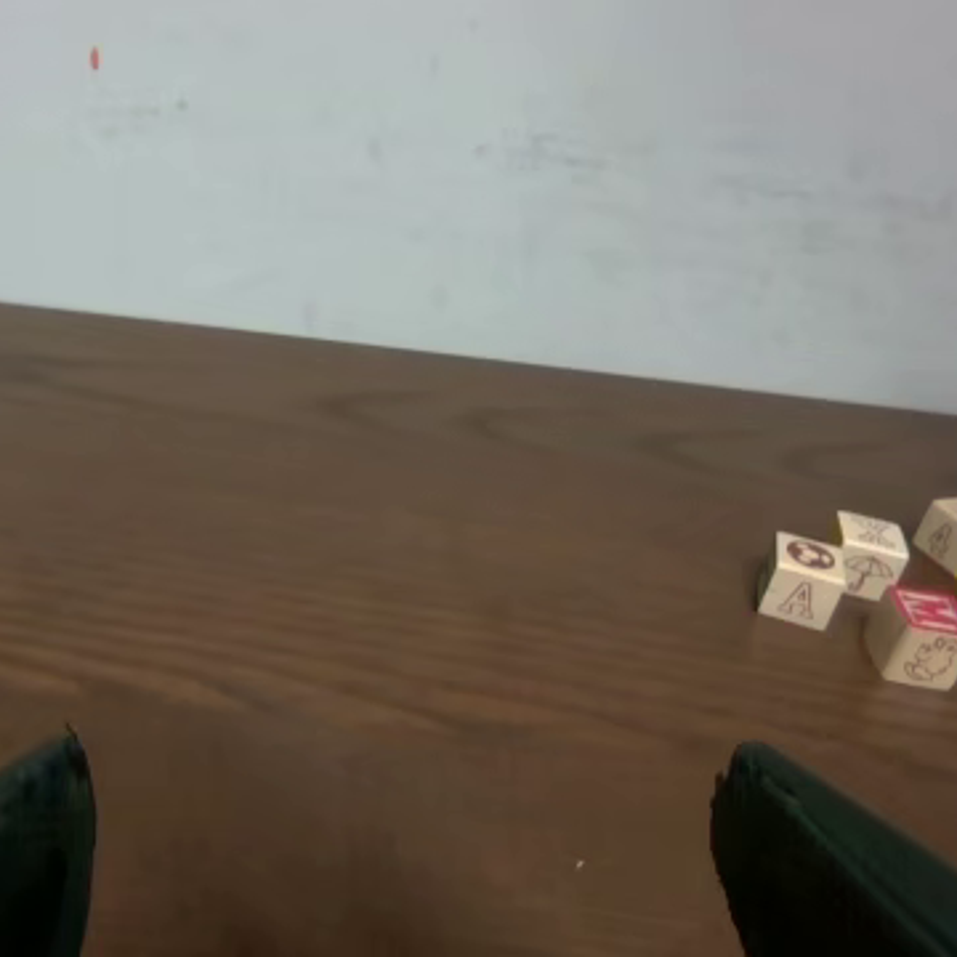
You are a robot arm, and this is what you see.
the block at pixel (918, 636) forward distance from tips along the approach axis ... 22.2cm.
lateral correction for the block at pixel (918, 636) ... Right.
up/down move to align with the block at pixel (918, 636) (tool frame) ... Down: 14.4cm.
